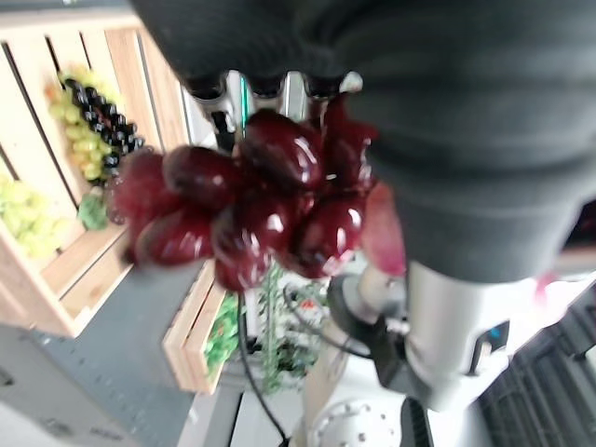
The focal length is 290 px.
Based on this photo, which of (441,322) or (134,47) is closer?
(441,322)

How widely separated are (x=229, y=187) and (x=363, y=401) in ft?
0.789

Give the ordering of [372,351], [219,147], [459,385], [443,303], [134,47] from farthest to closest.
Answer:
[134,47] → [372,351] → [219,147] → [459,385] → [443,303]

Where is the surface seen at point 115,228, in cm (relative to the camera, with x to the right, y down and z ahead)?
(-30.9, -1.8, 48.0)

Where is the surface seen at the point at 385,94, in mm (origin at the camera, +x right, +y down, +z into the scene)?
(17, -30, 61)

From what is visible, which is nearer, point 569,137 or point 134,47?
point 569,137

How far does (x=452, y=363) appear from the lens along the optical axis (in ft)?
0.361

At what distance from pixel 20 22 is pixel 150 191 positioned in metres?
0.258

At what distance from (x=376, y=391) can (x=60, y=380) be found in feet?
1.720

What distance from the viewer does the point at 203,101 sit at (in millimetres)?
122

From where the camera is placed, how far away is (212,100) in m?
0.122

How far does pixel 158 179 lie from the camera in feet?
0.460

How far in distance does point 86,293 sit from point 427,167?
17.22 inches

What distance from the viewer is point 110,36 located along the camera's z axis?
0.447 meters

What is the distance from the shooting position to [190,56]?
3.30 inches

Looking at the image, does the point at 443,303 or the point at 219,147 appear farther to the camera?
the point at 219,147

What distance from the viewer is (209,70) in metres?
0.090

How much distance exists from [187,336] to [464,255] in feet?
2.813

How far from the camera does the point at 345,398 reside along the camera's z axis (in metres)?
0.274

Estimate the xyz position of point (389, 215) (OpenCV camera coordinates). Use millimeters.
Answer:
(44, -13, 151)

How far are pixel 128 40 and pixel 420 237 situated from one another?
57.5 centimetres

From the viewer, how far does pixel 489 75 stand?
0.154ft

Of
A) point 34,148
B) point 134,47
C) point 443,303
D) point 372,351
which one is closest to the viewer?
point 443,303
